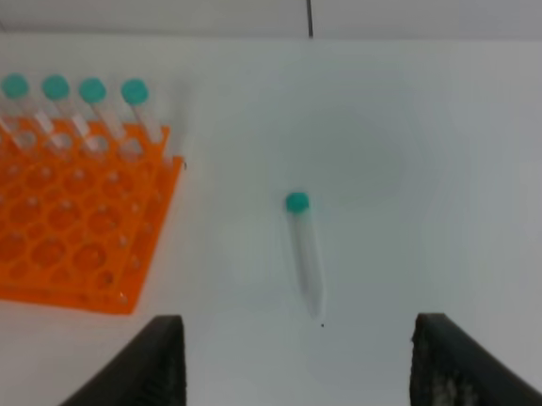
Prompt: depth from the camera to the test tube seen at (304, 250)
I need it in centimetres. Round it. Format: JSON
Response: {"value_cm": 49}

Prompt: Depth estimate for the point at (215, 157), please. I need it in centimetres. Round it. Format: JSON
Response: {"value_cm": 56}

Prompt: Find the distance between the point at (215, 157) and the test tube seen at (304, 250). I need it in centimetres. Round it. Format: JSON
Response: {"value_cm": 14}

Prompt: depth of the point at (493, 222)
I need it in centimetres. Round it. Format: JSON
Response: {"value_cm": 49}

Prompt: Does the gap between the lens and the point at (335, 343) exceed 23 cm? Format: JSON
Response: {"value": true}

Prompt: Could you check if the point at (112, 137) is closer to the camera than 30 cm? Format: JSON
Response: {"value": false}

